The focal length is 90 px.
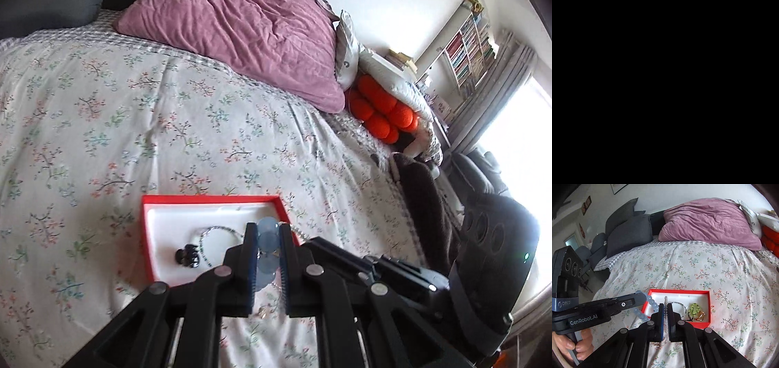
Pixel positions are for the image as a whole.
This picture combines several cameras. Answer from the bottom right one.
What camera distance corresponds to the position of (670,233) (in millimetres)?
548

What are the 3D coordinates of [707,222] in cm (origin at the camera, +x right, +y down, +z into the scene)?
(28.4, -41.3, 43.1)

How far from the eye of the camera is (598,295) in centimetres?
43.5

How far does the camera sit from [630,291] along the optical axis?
36.4 cm

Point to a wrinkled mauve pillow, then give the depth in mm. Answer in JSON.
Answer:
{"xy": [708, 222], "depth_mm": 430}

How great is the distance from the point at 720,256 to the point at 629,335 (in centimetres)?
42.4

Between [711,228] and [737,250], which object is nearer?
[737,250]

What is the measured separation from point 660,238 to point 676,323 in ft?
2.164

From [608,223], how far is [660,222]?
0.772 meters

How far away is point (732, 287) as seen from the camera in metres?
0.242

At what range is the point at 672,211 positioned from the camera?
0.587 m

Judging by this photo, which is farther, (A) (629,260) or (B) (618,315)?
(A) (629,260)

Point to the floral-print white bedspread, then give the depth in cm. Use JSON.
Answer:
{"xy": [694, 268], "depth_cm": 34.3}

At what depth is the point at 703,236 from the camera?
47.2 centimetres

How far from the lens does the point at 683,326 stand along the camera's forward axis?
0.239 feet

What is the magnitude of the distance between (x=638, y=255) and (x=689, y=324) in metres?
0.570

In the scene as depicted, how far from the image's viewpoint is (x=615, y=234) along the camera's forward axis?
28.60 inches

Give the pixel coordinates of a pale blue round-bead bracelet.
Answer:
(650, 308)

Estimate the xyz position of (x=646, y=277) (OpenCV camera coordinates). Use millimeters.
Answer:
(-87, -29, 395)

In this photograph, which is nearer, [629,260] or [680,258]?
[680,258]
